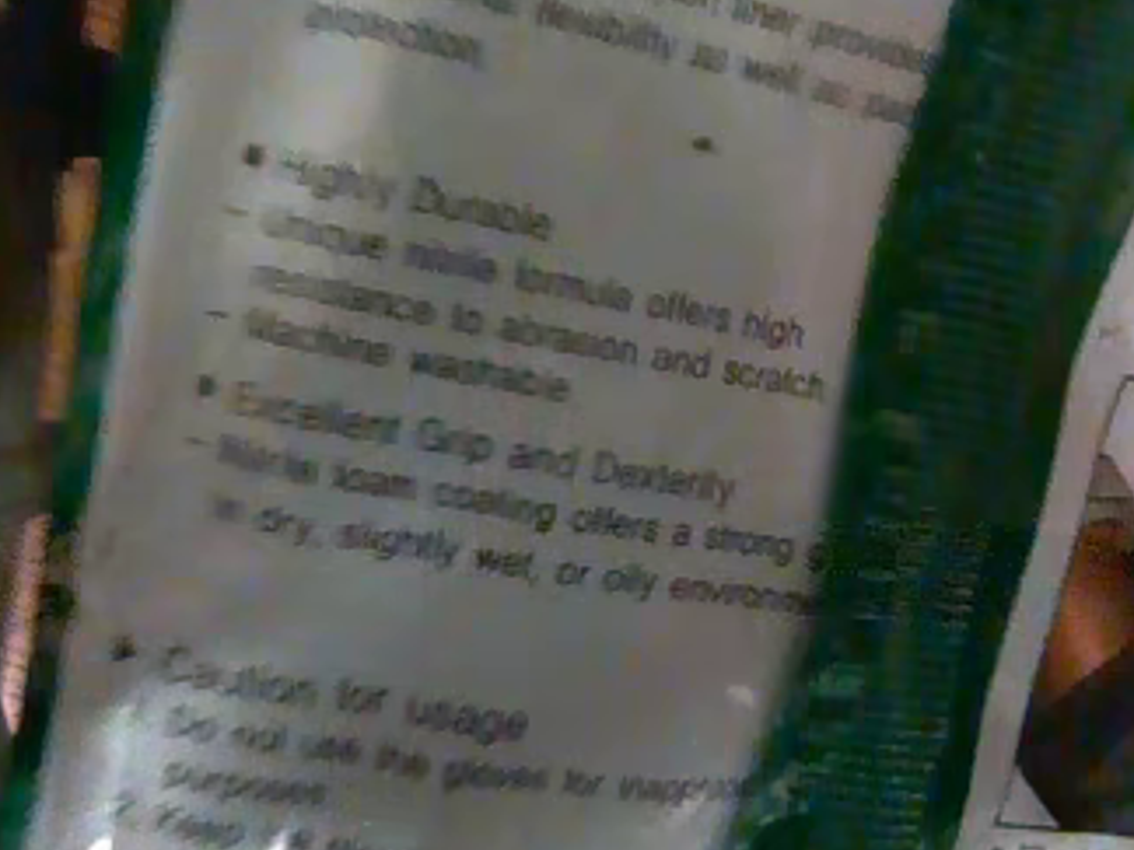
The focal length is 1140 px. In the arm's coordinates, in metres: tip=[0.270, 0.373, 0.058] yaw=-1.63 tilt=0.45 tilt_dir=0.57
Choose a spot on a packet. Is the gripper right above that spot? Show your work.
Packet: pixel (509, 645)
Where the gripper would land: (577, 715)
Offset right in the picture ~ -0.002 m
Offset up in the picture ~ 0.010 m
Picture right, in the arm's axes = (cos(yaw), sin(yaw)) = (cos(-1.63), sin(-1.63)) = (-0.059, -0.998)
Picture up, in the arm's axes = (-sin(yaw), cos(yaw)) = (0.998, -0.059)
Move = offset right * picture right + offset up * picture up = -0.002 * (-0.059, -0.998) + 0.010 * (0.998, -0.059) = (0.010, 0.001) m
Goal = tip + move = (0.270, 0.373) + (0.010, 0.001) = (0.280, 0.374) m
Length of the move = sqrt(0.010**2 + 0.001**2) = 0.010 m
Lined up (within 0.02 m)? 0.010 < 0.02, so yes
